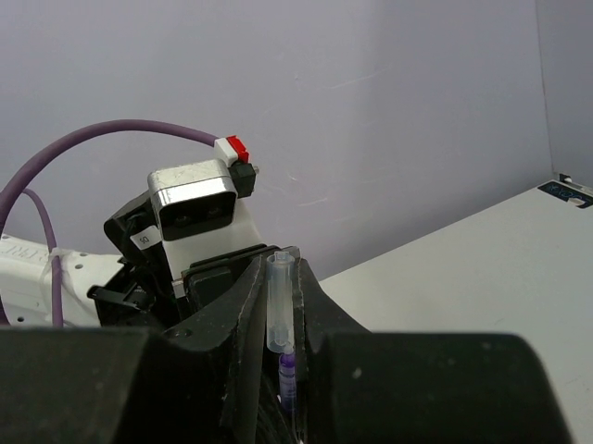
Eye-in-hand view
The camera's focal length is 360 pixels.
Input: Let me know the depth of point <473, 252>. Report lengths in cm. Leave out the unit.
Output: 62.7
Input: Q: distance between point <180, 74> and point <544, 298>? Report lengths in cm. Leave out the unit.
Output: 64.2
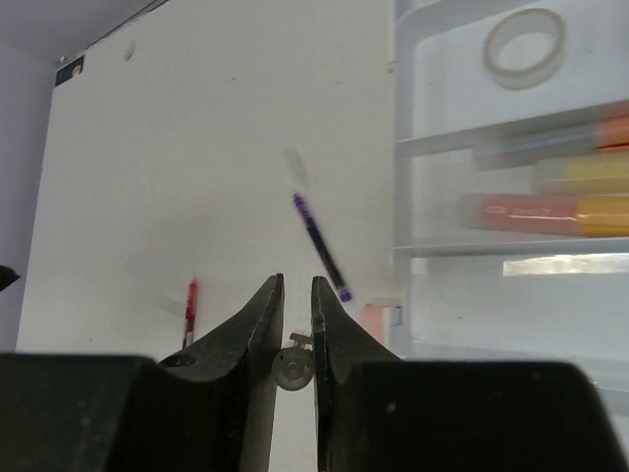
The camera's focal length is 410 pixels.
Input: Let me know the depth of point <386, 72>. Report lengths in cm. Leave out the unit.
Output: 36.5
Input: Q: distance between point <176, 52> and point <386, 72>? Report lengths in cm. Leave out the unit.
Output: 34.0
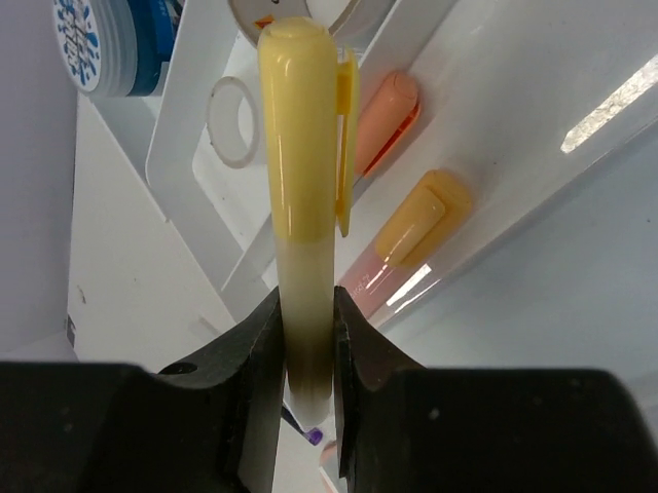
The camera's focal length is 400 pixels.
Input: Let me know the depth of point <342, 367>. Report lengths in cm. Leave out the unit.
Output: 8.3
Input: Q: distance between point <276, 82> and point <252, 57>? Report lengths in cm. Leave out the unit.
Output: 17.8
